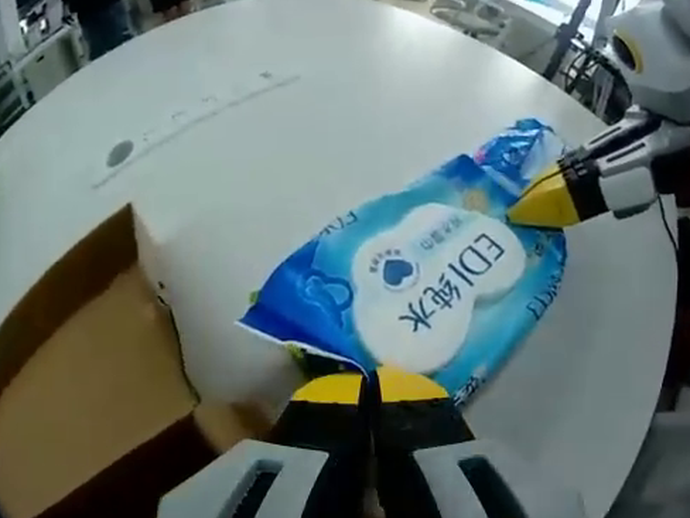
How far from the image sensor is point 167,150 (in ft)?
0.853

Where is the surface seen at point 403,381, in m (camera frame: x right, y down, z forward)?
(0.020, 0.044, 0.099)

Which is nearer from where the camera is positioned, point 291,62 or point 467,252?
point 467,252

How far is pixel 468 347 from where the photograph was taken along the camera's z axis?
0.425 feet

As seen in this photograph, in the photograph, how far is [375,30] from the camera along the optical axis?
44.0 centimetres

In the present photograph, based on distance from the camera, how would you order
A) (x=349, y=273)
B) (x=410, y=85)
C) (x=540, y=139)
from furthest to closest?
(x=410, y=85), (x=540, y=139), (x=349, y=273)

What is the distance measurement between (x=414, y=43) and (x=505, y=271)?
1.560ft

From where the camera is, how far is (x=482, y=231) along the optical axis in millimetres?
162

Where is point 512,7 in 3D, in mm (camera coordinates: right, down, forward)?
(1056, -1621, 1182)

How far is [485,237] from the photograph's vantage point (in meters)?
0.160

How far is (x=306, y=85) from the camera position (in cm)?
32.0

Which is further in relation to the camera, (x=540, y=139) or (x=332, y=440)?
(x=540, y=139)

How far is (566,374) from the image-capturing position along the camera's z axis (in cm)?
16.9

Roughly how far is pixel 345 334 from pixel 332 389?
1.22 inches

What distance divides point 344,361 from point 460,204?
117mm

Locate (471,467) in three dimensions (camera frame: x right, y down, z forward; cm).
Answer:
(2.9, 5.1, 5.4)

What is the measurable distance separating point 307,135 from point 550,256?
0.237m

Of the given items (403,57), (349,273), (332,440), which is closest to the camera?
(332,440)

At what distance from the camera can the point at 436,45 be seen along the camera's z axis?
16.61 inches

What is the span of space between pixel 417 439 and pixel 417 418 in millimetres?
10

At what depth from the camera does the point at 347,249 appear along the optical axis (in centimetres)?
14.7

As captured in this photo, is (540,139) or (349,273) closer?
(349,273)

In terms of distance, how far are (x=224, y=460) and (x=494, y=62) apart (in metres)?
0.624
